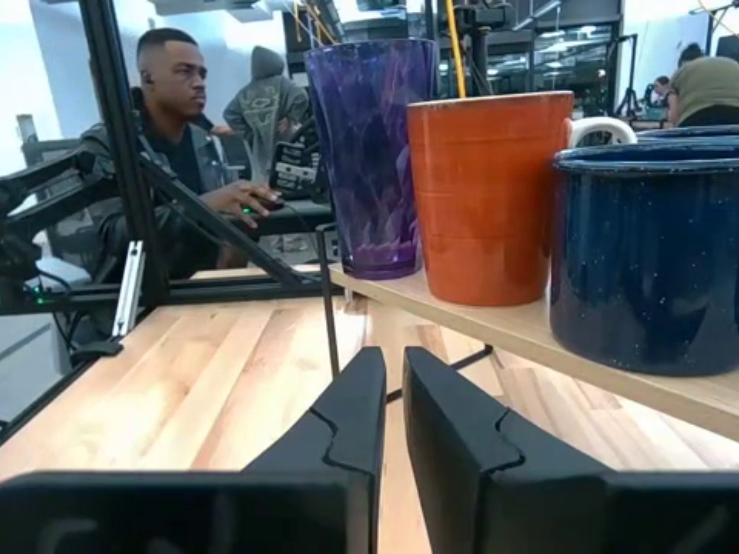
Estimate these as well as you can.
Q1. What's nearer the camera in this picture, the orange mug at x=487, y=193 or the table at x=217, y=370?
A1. orange mug

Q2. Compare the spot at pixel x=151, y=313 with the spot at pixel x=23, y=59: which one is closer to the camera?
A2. spot at pixel x=151, y=313

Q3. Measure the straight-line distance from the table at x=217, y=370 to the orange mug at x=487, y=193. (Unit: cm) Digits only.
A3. 40.2

